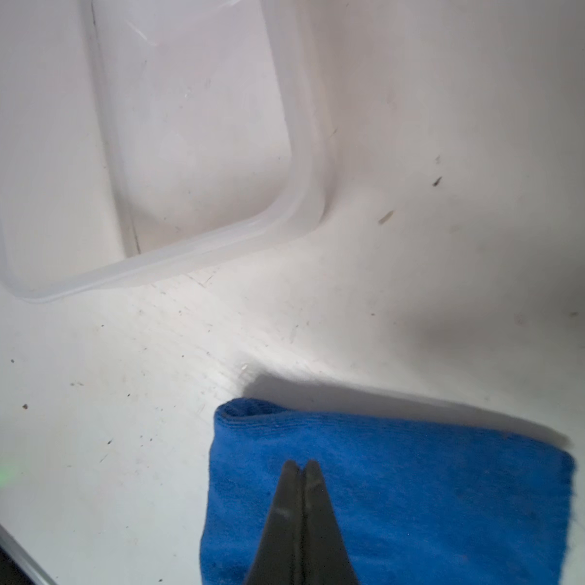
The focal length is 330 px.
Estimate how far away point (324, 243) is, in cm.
16.3
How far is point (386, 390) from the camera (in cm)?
15.7
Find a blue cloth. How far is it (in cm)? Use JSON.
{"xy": [411, 496], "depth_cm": 14.9}
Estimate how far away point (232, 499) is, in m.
0.17
